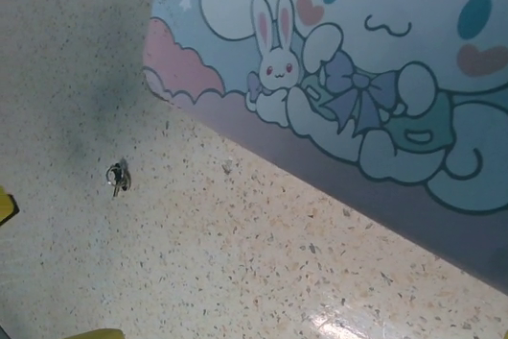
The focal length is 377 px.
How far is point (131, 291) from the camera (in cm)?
28.7
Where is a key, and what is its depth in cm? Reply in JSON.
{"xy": [117, 177], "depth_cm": 28.3}
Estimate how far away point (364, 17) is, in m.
0.085
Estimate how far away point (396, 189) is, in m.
0.084
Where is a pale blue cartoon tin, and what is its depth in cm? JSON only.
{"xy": [402, 98], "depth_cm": 8.1}
